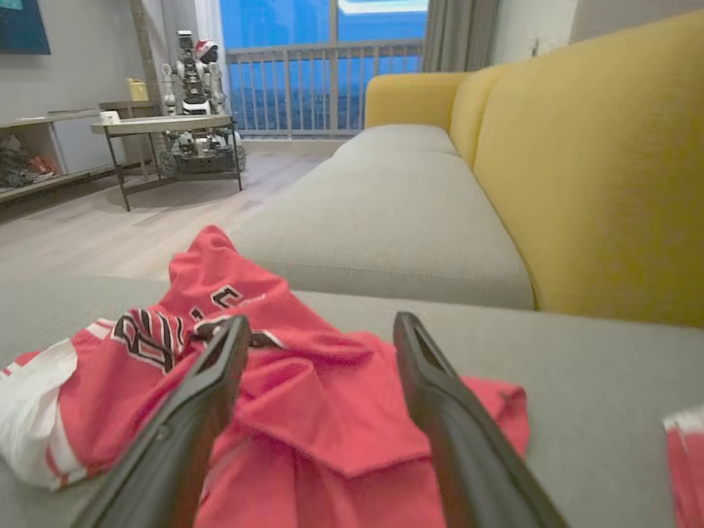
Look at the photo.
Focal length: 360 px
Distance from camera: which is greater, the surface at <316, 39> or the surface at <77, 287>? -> the surface at <316, 39>
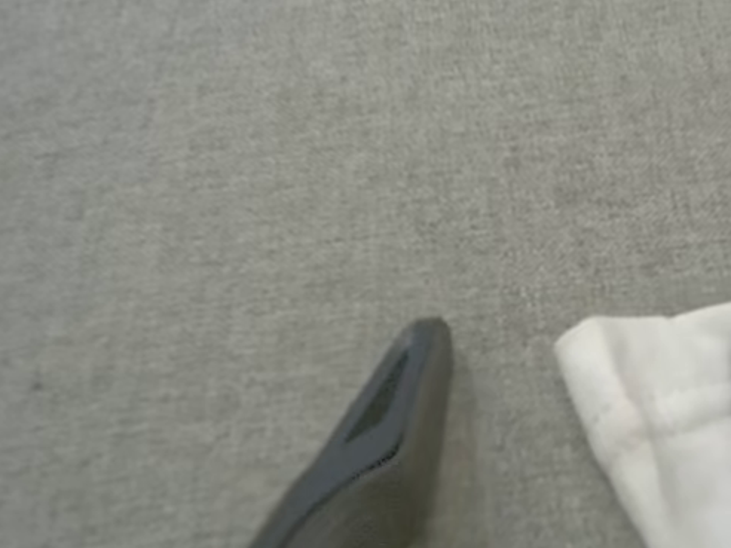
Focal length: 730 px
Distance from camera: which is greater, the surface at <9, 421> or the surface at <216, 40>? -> the surface at <216, 40>
